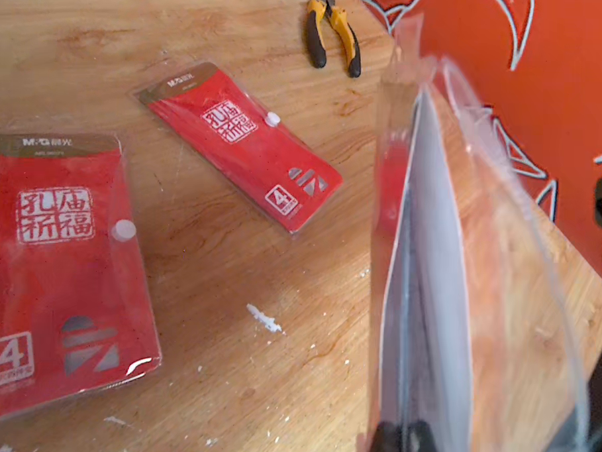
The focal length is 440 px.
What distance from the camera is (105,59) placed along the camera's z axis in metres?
0.399

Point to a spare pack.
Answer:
(55, 274)

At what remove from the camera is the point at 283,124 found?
42.2 cm

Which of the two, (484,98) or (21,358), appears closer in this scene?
(21,358)

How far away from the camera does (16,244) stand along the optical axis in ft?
0.969

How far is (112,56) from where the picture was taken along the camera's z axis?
1.323 feet

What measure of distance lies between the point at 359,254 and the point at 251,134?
0.135 m

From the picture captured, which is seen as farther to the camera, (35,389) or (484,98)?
(484,98)

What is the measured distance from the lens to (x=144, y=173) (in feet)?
1.170

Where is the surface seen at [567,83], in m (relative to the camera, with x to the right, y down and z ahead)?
(0.344, -0.172, 0.506)

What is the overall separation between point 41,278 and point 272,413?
15.0 cm

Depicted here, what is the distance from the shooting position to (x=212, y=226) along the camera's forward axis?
1.156 ft

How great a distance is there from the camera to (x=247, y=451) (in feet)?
0.928

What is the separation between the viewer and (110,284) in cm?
29.9

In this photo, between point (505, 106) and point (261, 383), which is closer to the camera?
point (261, 383)

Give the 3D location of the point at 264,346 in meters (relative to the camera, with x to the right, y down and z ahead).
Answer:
(-0.020, 0.074, 0.318)

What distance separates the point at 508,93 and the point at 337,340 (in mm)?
432

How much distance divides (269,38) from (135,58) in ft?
0.472
